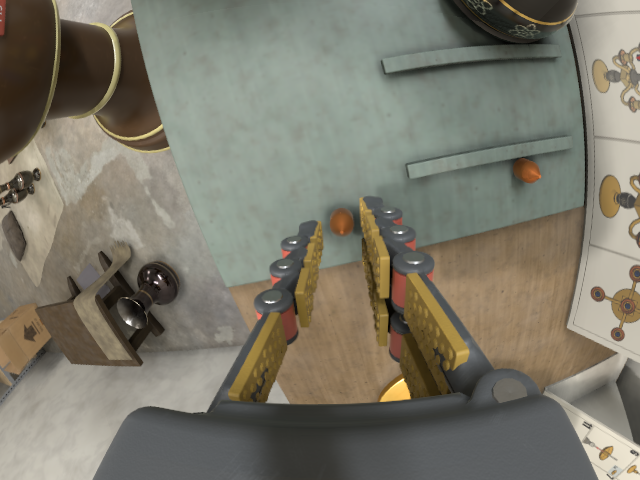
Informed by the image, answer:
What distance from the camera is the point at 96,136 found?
3.271 ft

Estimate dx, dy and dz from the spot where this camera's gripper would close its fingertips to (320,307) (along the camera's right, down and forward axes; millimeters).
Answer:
(-12, 55, 90)

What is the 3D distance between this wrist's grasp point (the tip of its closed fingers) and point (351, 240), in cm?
5.1

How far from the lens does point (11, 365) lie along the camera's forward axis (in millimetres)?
1251

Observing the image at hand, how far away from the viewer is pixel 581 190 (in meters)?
0.186

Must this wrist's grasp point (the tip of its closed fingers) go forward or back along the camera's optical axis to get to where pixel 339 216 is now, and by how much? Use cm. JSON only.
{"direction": "forward", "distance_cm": 2.4}

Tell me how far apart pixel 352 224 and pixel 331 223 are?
0.014 metres

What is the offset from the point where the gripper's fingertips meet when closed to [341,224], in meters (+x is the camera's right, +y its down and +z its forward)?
(0.001, -0.013, 0.021)

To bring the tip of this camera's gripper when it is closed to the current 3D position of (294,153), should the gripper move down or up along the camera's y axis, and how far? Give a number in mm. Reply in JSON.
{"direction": "up", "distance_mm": 61}

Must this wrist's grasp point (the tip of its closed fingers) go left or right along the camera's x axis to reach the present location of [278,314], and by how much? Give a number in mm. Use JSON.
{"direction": "left", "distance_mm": 27}

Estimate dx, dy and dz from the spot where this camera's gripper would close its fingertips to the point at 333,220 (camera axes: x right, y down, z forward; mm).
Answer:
(-4, -16, 25)

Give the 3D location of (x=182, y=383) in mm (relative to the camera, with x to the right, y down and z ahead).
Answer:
(-642, 670, 1208)

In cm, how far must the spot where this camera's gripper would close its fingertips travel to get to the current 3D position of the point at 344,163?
6.1

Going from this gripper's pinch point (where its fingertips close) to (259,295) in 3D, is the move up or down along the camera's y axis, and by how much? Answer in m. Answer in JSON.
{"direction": "down", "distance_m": 0.017}

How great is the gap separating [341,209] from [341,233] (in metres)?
0.023

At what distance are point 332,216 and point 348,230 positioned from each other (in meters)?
0.015

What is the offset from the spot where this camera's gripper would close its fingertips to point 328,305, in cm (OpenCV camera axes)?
(-0.5, 5.3, 8.9)

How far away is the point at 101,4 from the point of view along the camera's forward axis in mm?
752

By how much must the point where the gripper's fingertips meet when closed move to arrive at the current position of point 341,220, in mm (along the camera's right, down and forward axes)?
(1, -16, 22)

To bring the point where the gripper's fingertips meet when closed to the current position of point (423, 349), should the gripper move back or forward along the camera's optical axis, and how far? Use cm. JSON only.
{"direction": "back", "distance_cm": 8.8}
